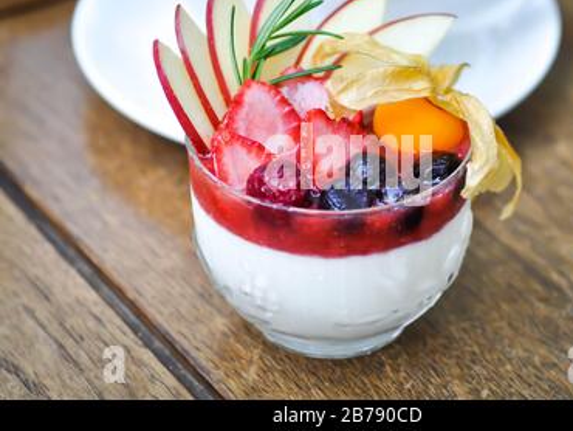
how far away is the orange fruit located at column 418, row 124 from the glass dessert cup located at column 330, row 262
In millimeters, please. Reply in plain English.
approx 48 millimeters
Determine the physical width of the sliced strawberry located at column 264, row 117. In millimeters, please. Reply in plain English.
22 millimeters
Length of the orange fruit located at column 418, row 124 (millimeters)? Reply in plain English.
I'd say 28 millimeters.
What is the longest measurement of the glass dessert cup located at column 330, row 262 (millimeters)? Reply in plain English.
77 millimeters, roughly.
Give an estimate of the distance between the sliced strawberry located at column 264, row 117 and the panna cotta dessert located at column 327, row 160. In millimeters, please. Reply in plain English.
Straight line: 25 millimeters.
